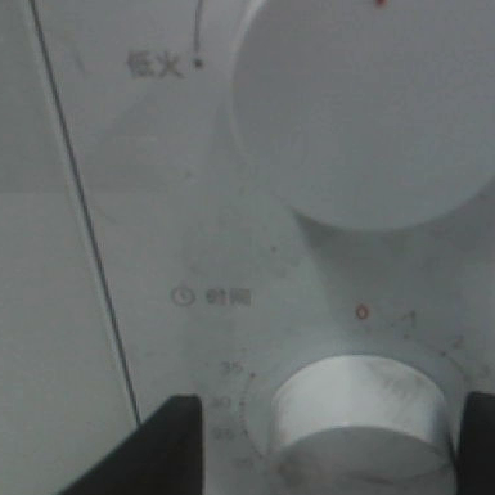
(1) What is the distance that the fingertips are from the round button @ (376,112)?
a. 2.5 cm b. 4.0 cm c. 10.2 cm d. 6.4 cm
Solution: d
